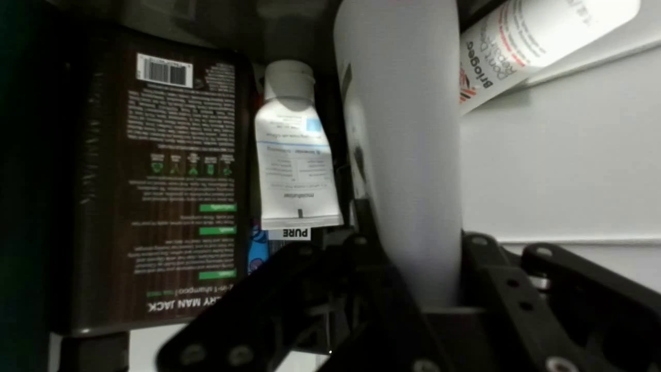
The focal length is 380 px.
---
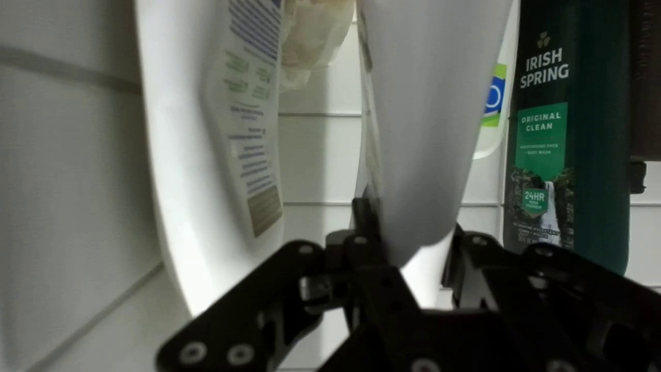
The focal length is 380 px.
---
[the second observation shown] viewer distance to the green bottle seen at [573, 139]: 0.244 metres
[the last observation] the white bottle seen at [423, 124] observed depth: 0.124 metres
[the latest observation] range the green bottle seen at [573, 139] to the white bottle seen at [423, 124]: 0.174 metres
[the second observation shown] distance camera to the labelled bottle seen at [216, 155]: 0.136 metres
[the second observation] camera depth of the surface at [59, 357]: 0.109 metres
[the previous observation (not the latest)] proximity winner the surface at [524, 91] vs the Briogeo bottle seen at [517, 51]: the Briogeo bottle seen at [517, 51]
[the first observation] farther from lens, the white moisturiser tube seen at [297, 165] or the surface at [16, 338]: the white moisturiser tube seen at [297, 165]
